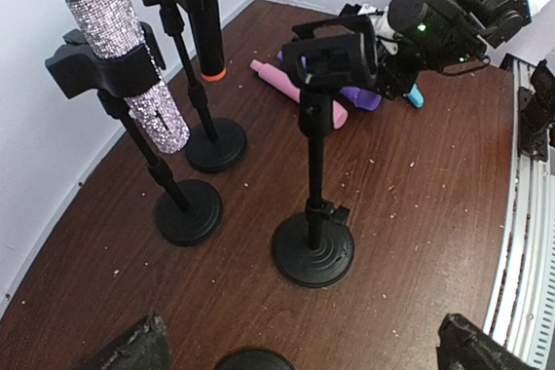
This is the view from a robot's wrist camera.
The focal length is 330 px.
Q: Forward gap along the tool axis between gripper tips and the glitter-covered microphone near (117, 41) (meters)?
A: Approximately 0.144 meters.
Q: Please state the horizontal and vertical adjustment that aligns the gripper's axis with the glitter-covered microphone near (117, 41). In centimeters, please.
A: Left: 12.8 centimeters / up: 8.7 centimeters.
